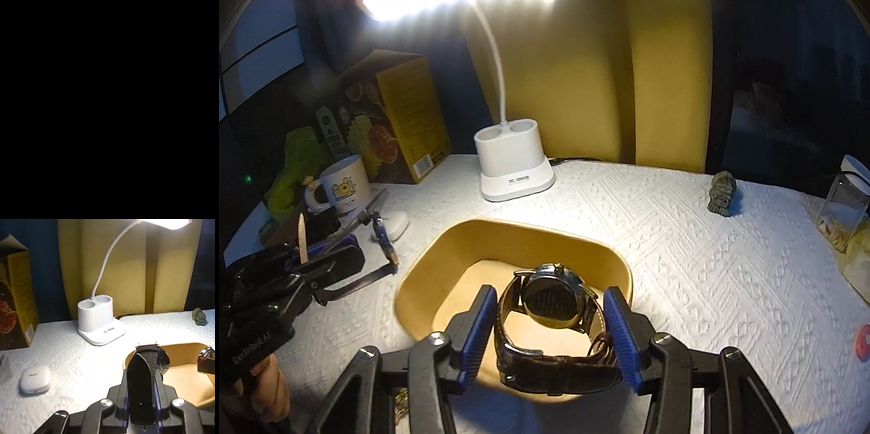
The depth of the white gooseneck desk lamp @ (100, 325) is 35.7 centimetres.
Point (30, 290) sits 35.5 centimetres from the camera.
As far as I can tell, the small white earbud case @ (35, 380) is 22.0 centimetres from the camera.
